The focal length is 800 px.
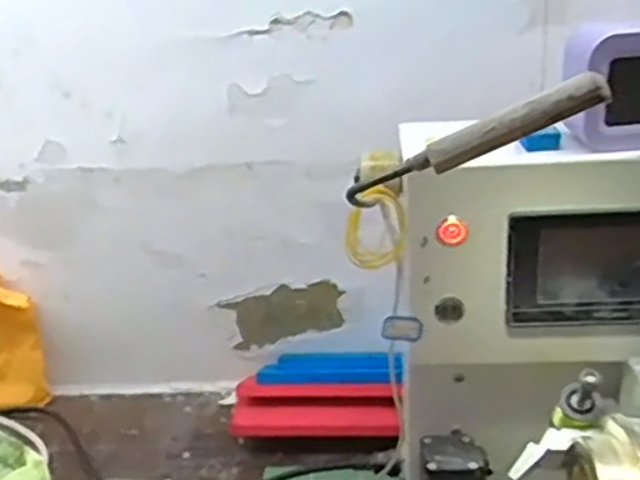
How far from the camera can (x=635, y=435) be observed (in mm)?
482

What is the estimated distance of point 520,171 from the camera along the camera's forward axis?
0.53m

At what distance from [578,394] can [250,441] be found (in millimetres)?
397

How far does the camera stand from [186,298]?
0.87 metres

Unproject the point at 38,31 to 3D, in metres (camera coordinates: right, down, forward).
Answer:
(-0.272, -0.201, 0.758)

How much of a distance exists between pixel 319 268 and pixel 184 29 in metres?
0.28

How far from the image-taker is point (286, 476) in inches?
29.69

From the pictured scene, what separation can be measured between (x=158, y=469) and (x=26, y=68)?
0.42 m

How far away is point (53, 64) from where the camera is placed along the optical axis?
30.36 inches

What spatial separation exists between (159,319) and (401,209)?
16.71 inches

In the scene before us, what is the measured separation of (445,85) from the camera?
0.77 metres

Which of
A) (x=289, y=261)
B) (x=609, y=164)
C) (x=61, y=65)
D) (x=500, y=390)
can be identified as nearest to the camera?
(x=609, y=164)

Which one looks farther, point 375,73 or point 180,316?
point 180,316

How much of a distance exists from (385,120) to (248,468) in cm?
37.1

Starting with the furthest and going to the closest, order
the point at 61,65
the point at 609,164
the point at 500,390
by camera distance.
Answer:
the point at 61,65 > the point at 500,390 > the point at 609,164

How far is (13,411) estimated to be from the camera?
875 mm

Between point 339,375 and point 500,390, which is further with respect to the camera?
point 339,375

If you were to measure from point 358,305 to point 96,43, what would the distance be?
0.38 m

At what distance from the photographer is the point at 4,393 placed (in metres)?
0.88

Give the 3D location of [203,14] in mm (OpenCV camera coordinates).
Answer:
(-110, -213, 748)

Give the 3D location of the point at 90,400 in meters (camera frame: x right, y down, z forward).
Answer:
(-0.262, 0.183, 0.906)

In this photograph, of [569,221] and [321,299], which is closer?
[569,221]

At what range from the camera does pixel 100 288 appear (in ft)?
2.85
